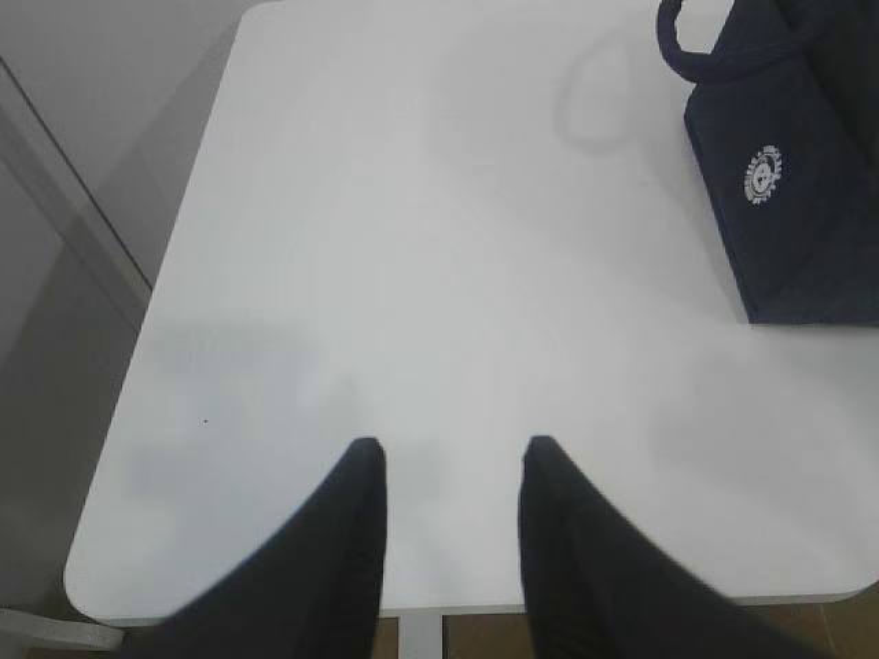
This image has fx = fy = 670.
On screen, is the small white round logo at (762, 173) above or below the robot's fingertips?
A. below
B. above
B.
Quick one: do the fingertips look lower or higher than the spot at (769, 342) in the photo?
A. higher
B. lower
B.
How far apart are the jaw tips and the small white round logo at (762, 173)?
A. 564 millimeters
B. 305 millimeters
B.
